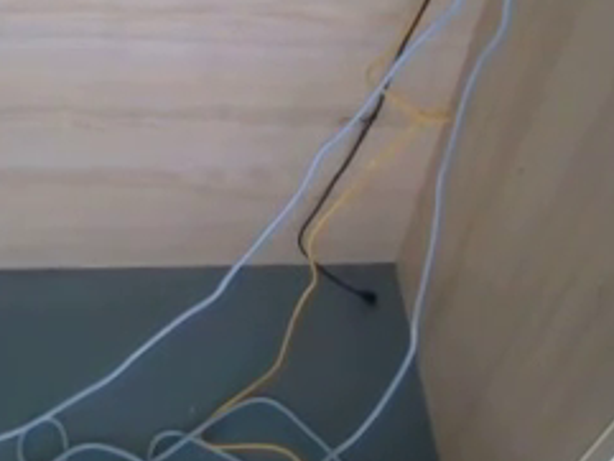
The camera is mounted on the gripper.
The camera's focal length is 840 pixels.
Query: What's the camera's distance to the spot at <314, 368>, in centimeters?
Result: It's about 118.8 cm away.
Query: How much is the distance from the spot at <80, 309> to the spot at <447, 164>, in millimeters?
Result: roughly 533 mm
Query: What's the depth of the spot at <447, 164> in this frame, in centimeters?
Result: About 108.1 cm from the camera.
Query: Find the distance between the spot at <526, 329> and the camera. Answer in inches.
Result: 35.3 in or so.
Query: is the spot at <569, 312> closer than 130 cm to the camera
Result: Yes
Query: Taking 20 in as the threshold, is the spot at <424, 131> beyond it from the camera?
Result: Yes
